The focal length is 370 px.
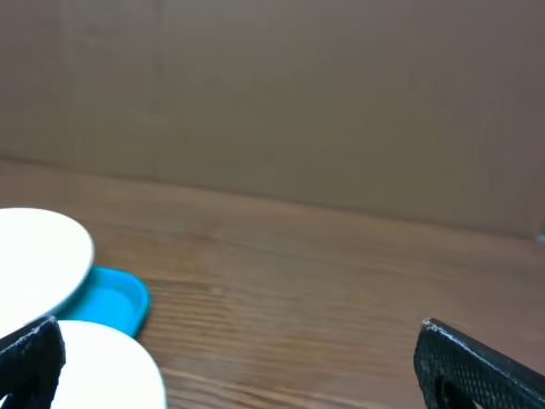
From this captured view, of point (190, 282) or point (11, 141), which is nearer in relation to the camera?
point (190, 282)

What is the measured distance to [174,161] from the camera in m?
0.611

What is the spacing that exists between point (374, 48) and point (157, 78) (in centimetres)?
31.9

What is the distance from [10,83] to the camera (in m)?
0.555

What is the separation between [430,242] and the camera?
1.908 ft

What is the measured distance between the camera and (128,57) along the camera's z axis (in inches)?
21.06

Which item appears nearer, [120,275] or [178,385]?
[178,385]

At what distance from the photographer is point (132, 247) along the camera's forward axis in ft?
1.443

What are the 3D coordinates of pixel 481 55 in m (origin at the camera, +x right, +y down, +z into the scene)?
(0.286, -0.205, 0.531)

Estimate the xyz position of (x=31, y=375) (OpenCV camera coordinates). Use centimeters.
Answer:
(-5.4, 3.8, 7.7)

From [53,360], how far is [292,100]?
0.521m

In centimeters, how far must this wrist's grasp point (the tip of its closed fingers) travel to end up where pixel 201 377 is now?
23.0

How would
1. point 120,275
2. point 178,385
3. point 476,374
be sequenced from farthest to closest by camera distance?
1. point 120,275
2. point 178,385
3. point 476,374

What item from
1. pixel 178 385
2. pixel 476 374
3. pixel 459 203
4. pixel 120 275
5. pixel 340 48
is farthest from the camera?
pixel 459 203

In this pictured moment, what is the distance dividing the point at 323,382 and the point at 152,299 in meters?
0.179

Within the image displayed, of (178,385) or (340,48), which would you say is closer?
(178,385)

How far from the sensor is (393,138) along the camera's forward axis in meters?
0.584

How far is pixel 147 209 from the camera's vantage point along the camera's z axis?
535 millimetres

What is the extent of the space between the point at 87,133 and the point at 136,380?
0.479 m

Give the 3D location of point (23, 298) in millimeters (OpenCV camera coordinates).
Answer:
(-233, 88, 322)

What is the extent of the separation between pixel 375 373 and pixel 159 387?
7.72 inches

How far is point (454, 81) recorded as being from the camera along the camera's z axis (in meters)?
0.546

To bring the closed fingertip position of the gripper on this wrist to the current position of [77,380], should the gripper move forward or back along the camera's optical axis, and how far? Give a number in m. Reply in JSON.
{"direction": "forward", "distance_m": 0.157}

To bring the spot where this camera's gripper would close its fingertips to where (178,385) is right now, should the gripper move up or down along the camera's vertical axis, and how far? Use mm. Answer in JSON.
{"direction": "down", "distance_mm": 107}

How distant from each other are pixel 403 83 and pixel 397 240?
0.229m

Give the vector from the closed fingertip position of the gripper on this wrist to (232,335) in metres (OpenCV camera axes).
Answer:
(-0.029, 0.087, 0.246)

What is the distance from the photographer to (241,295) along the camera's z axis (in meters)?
0.394
